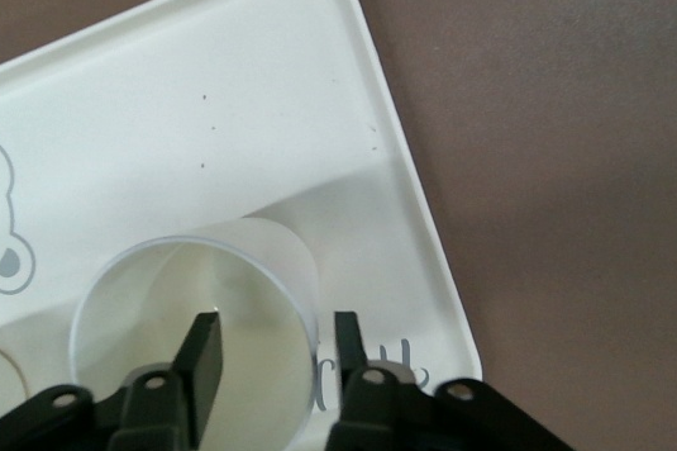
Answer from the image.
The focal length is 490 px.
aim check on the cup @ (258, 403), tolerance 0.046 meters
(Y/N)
Y

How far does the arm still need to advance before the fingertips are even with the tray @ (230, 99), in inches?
2.7 inches

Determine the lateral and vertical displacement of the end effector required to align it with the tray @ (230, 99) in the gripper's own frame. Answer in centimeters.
left by 2.3 centimeters; up by 7.9 centimeters

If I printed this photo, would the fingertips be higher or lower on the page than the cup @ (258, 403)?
higher

